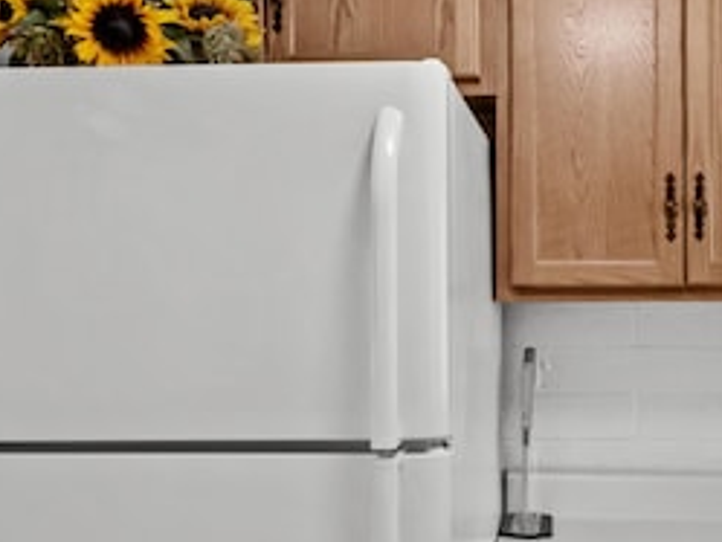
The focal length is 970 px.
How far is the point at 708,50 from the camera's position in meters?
1.79

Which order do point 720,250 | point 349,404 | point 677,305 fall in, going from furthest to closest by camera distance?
1. point 677,305
2. point 720,250
3. point 349,404

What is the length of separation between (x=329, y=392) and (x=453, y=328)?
0.22 meters

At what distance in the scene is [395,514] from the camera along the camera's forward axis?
1.29 meters

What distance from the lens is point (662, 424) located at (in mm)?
2099

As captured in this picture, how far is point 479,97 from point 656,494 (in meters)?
0.95

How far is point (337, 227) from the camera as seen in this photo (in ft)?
4.42

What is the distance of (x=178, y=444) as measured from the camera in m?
1.38

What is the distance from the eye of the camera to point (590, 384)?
2.14 m

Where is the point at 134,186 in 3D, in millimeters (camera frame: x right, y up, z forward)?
(-294, 112, 1409)

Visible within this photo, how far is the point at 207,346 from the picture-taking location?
1378mm

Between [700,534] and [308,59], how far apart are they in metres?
1.25

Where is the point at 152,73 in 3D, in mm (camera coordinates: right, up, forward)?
(-270, 265, 1411)

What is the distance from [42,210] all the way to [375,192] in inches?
18.1

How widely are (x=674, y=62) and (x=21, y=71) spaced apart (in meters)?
1.11

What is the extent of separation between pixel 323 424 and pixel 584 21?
98 cm

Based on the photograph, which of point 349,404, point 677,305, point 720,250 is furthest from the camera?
point 677,305

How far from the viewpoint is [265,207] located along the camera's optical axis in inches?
54.0

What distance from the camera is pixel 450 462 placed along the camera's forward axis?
4.56 feet

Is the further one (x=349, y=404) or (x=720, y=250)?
(x=720, y=250)

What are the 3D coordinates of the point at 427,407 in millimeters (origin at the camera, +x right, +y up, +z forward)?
(97, -192, 1359)

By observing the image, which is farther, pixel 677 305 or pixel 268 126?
pixel 677 305

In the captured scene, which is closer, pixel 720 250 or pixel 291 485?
pixel 291 485
